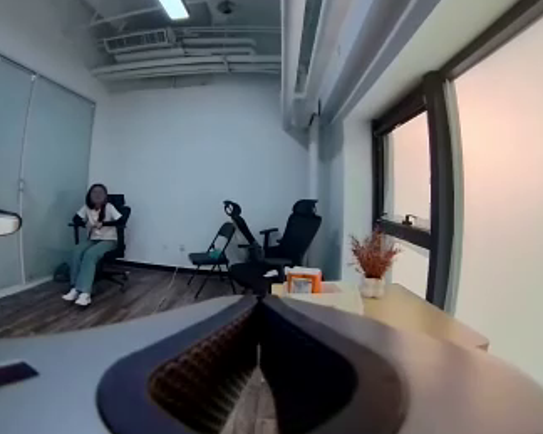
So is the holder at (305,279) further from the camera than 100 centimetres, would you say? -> No
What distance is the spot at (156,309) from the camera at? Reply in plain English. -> The distance from the camera to the spot at (156,309) is 235 centimetres.
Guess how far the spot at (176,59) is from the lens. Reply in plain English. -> The camera is separated from the spot at (176,59) by 263 centimetres.
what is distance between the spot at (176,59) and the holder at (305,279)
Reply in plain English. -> In the real scene, the spot at (176,59) and the holder at (305,279) are separated by 308 centimetres, point to point.
